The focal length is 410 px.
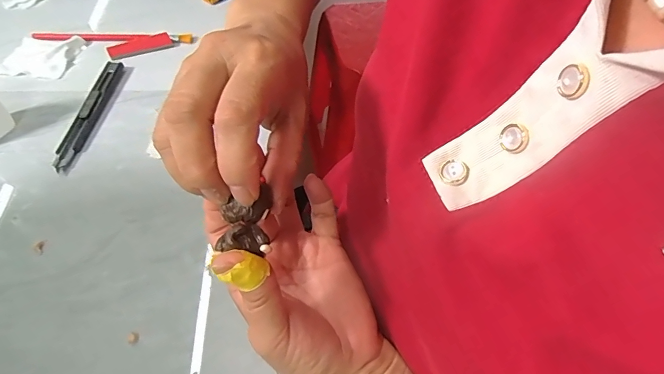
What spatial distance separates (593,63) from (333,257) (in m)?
0.167

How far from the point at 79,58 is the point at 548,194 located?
0.464 meters

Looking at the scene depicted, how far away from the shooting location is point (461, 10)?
0.632ft

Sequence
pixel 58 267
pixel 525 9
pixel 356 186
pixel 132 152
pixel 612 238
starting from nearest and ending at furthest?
pixel 612 238
pixel 525 9
pixel 356 186
pixel 58 267
pixel 132 152

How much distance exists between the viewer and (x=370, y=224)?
9.18 inches

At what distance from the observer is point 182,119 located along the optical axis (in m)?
0.165

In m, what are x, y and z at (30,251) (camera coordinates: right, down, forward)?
(-0.216, 0.046, 0.294)

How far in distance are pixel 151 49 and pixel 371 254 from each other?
0.354 meters

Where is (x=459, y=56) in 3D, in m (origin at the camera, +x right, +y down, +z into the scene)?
(0.060, -0.062, 0.193)

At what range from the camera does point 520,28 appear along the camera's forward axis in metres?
0.172

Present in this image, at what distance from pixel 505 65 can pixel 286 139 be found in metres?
0.110

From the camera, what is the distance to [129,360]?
0.835 feet

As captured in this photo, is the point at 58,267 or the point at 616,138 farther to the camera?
the point at 58,267

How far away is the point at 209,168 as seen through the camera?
0.174 meters

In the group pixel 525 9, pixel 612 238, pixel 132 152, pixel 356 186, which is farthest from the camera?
pixel 132 152

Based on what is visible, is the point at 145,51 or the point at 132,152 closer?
the point at 132,152

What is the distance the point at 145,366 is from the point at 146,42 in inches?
13.33

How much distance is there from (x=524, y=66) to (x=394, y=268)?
115 mm

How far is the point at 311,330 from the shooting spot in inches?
8.31

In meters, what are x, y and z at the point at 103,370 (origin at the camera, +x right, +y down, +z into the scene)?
(-0.140, 0.113, 0.251)

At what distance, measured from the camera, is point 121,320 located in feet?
0.883

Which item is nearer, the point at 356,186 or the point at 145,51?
the point at 356,186

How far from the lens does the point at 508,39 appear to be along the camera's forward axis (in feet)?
0.577
